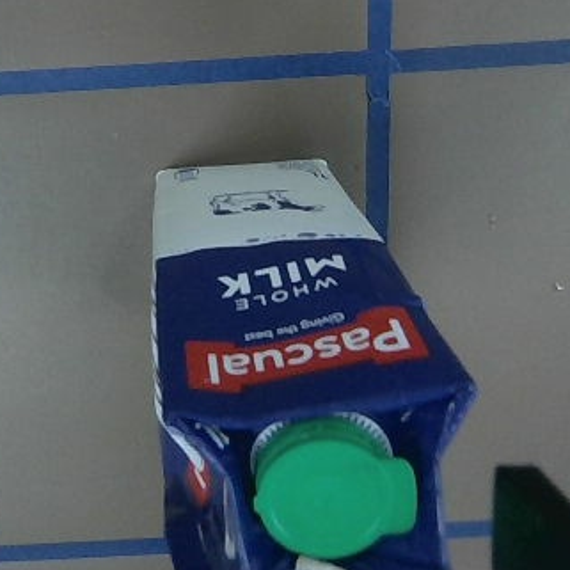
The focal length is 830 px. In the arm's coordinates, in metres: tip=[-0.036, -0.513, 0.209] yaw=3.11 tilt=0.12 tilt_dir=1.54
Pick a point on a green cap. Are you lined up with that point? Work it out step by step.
Green cap: at (332, 487)
Where the gripper would land: (227, 410)
Error right in the image ≈ 0.022 m
Error up in the image ≈ -0.013 m
Image right, in the arm's axes = (cos(yaw), sin(yaw)) = (cos(3.11), sin(3.11)) = (-1.000, 0.032)
Image up, in the arm's axes = (-sin(yaw), cos(yaw)) = (-0.032, -1.000)
Move = error right × image right + error up × image up = 0.022 × (-1.000, 0.032) + (-0.013) × (-0.032, -1.000) = (-0.022, 0.014) m
Goal = tip + move = (-0.036, -0.513) + (-0.022, 0.014) = (-0.058, -0.499) m
Distance to move = √((-0.022)² + 0.014²) = 0.026 m
Lined up (within 0.02 m)? 0.026 ≥ 0.02, so no
